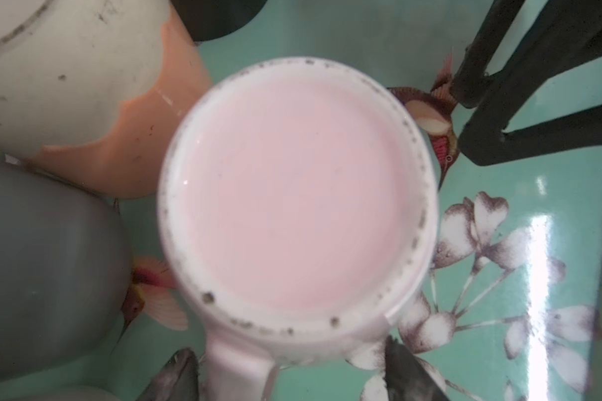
Which direction, right or left, would the cream mug at (25, 23) need to go to end up on the other side of the white mug at (274, 91) as seen by the camera?
right

When pixel columns are numbered from the right, which object has the smaller column index, the cream mug at (25, 23) or the white mug at (274, 91)?
the white mug

